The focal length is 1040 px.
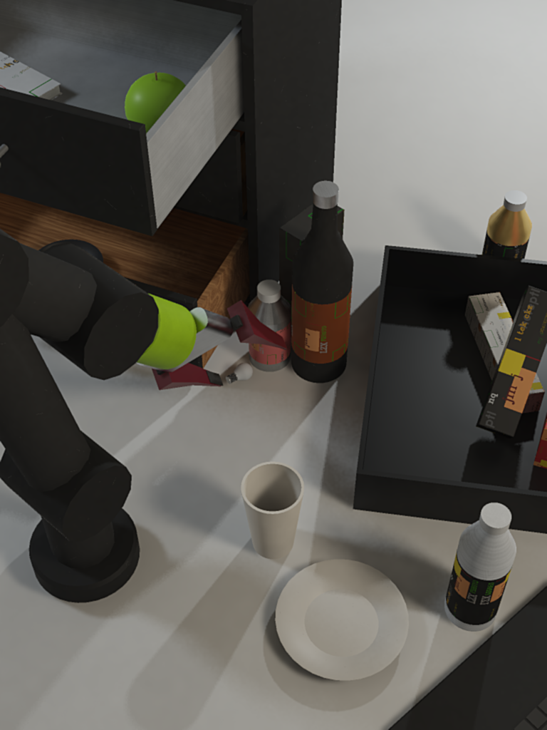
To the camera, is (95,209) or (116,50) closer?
(95,209)

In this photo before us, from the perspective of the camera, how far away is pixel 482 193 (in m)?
1.668

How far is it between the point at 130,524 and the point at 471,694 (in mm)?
426

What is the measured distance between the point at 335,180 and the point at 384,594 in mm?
760

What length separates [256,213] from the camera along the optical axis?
1355 mm

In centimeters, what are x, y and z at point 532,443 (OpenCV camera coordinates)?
(33.1, 10.1, 133.2)

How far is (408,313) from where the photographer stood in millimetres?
1487

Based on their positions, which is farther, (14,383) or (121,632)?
(121,632)

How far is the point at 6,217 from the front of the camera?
160.9 cm

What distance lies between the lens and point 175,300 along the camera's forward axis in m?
1.298

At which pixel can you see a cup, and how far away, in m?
[272,496], 1.218 m

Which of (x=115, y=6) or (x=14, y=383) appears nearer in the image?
(x=14, y=383)

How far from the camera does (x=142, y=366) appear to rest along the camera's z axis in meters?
1.427

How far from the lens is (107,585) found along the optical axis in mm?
1174

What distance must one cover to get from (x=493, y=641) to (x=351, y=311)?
534 mm

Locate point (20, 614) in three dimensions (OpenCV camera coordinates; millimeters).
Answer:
(-287, 283, 1179)

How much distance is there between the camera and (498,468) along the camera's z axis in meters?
1.306

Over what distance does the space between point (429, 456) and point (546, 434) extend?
0.149m
